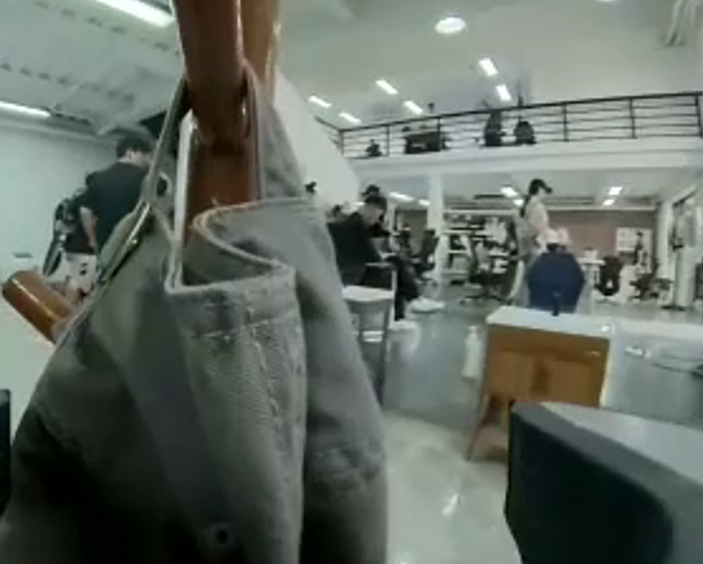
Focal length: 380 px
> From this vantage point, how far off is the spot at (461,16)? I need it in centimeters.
217.8 centimeters.
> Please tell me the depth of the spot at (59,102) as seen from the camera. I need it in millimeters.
3559 millimeters.
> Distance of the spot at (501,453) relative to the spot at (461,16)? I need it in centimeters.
264.9 centimeters.
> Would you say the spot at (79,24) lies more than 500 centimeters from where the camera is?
No.
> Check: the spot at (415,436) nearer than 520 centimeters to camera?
Yes.
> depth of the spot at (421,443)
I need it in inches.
88.9 inches.
